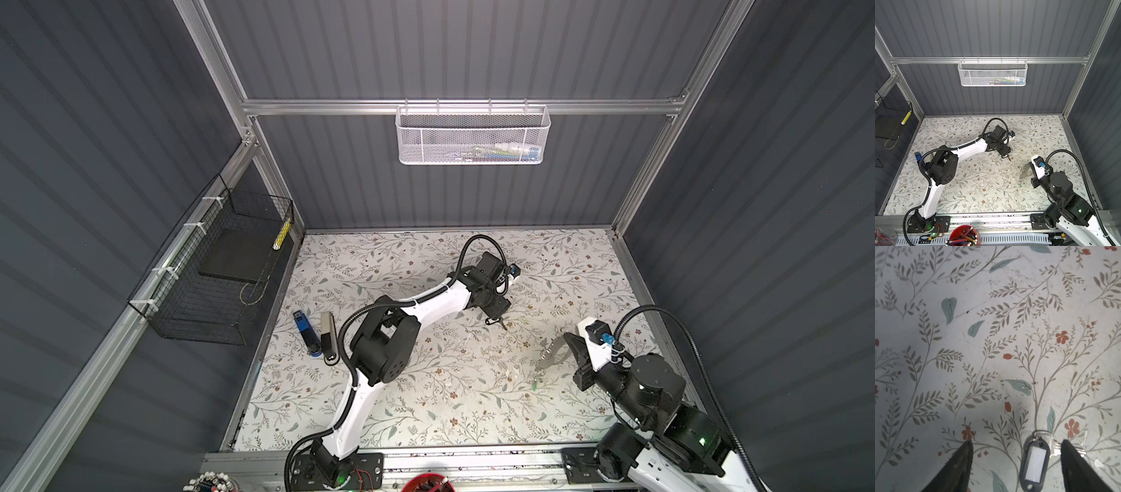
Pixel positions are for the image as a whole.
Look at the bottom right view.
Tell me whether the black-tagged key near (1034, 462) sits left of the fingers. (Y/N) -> N
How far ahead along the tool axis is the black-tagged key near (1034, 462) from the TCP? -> 2.0 cm more.
